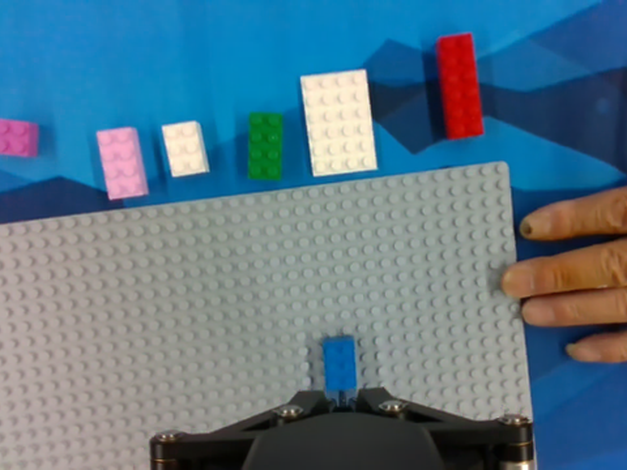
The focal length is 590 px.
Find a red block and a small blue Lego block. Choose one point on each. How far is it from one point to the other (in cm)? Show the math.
Red block: pixel (453, 47), depth ≈ 28.1 cm
Small blue Lego block: pixel (337, 346), depth ≈ 29.3 cm
Offset in the image plane ≈ 15.5 cm
Depth offset = 29.3 - 28.1 = 1.2 cm
Straight-line distance = √(offset in the image plane² + depth offset²) = √(15.5² + 1.2²) = 15.5 cm
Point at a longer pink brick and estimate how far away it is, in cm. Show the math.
Pixel: (120, 149)
Edge pixels: (115, 129), (129, 195)
Apparent size = √((129 - 115)² + (195 - 129)²) = 67 px
True size ≈ 3.2 cm
Depth = focal length × true size / apparent size = 590 × 3.2 / 67 = 28.2 cm
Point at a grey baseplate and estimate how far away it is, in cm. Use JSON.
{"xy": [126, 324], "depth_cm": 30.0}
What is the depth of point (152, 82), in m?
0.289
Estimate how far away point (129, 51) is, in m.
0.287
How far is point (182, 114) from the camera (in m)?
0.291
